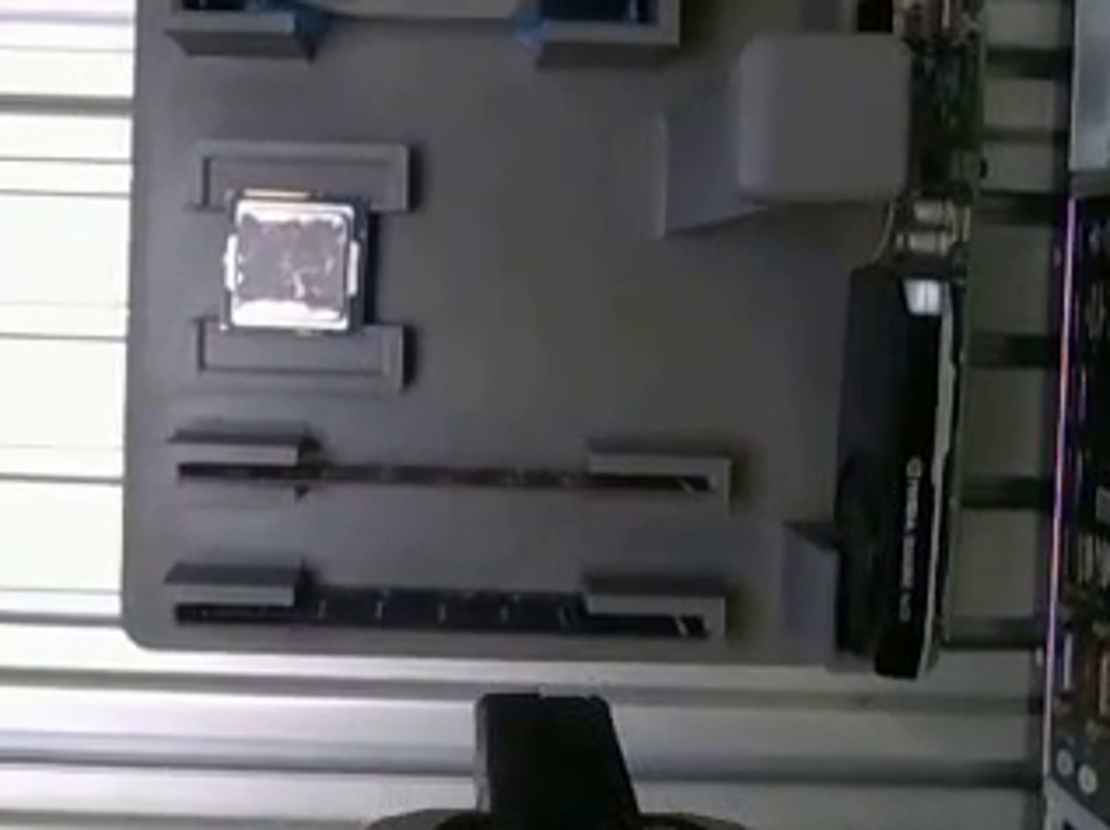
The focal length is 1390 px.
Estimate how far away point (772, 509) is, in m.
0.37
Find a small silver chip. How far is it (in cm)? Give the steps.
Location: (292, 246)
Edge pixels: (225, 260), (361, 270)
Size in pixels = sqrt((361 - 225)**2 + (270 - 260)**2) = 136 px
Real size ~ 3.5 cm
Depth = focal length * real size / size in pixels = 1390 * 3.5 / 136 = 35.8 cm
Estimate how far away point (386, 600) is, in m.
0.37
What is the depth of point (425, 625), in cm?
36.5
